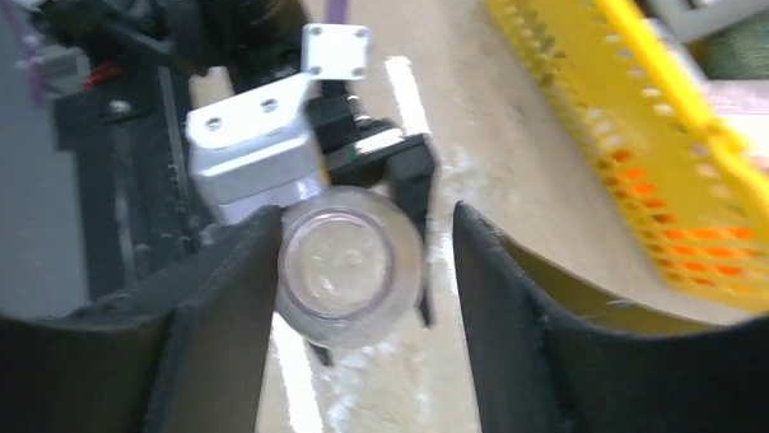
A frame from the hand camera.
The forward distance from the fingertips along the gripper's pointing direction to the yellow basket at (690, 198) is 12.5 cm.
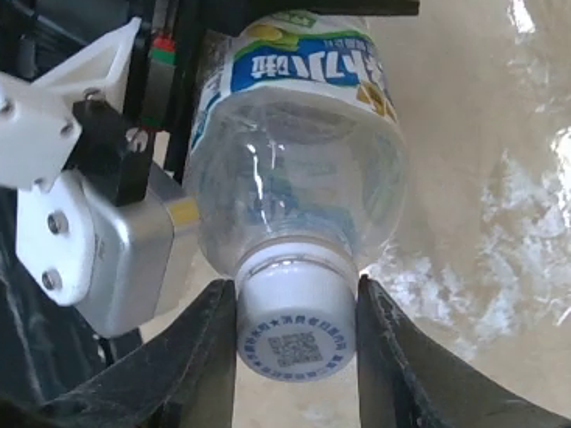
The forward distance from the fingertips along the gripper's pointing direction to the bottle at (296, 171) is 3.2 cm.
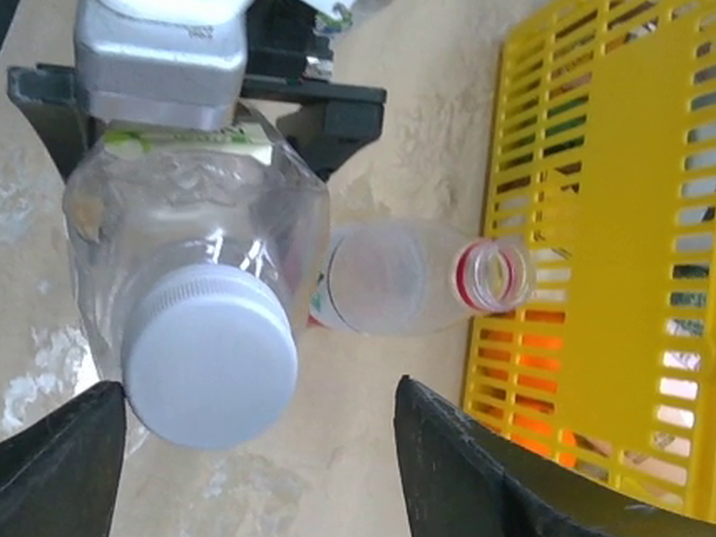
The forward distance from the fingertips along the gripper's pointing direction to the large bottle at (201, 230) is 5.4 cm.
